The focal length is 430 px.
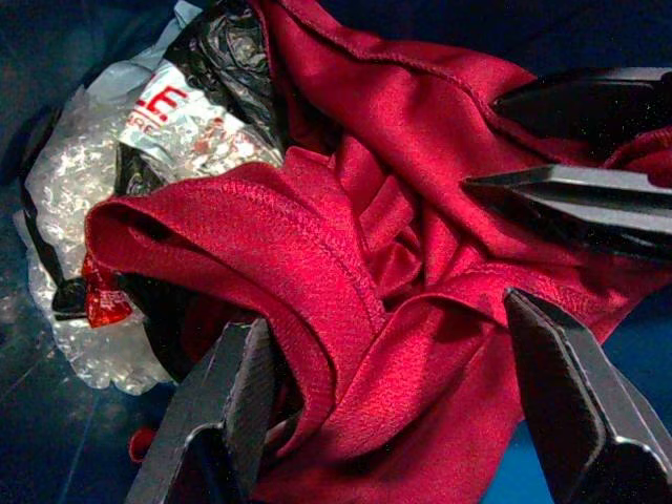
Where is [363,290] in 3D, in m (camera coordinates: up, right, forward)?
(-0.010, 0.006, 0.110)

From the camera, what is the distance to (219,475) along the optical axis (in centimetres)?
7.4

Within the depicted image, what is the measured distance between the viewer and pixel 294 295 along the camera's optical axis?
9.6 cm

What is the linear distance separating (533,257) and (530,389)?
0.06m

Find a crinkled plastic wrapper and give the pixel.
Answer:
(95, 200)

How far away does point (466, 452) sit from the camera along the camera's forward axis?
13.7 cm

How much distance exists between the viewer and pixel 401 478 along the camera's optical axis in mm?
126

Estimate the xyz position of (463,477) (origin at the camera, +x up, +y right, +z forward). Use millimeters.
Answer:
(-72, 39, 135)

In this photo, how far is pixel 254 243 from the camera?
0.10 m

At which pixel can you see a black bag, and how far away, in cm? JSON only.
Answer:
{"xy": [227, 51], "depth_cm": 20.0}

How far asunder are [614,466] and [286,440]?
6.5 centimetres

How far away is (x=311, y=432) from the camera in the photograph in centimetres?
9.7

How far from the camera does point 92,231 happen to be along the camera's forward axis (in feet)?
0.35

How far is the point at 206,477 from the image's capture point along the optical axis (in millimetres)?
71

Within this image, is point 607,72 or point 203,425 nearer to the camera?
point 203,425

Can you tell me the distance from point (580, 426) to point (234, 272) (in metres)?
0.07

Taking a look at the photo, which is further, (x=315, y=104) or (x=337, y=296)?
(x=315, y=104)

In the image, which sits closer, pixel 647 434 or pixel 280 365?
pixel 647 434

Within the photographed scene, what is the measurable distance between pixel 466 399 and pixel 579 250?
6.3 cm
